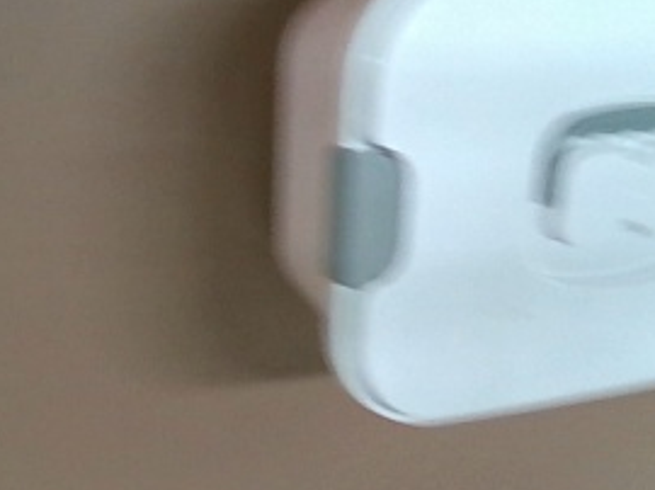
depth at the spot at pixel (69, 137) - 51.4 cm
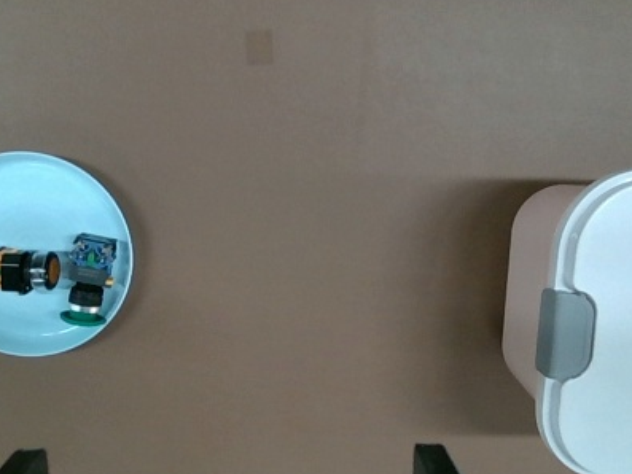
depth at the spot at pixel (202, 252) - 55.9 cm
